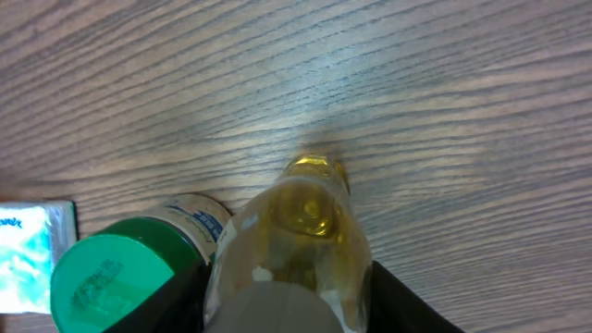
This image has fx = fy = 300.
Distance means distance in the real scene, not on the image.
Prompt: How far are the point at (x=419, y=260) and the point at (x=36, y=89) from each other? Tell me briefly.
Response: The distance is about 29.3 centimeters.

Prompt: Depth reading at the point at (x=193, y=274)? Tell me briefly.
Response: Roughly 8.2 centimeters from the viewpoint.

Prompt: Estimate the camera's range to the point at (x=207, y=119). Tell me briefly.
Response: I'd say 20.2 centimeters.

